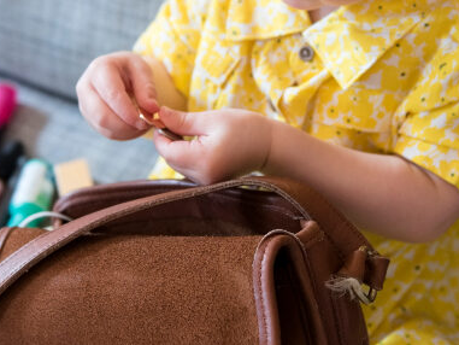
Could you tell me the width of the green cosmetic tube at pixel <31, 193>, in centimeters? Roughly is fine.
3
Which is further off, the green cosmetic tube at pixel <31, 193> or the purse shoulder strap at pixel <1, 282>?
green cosmetic tube
What's the depth of the brown leather handbag at pixel <169, 340> in this frame, in centimeters? Roughly is fine.
62
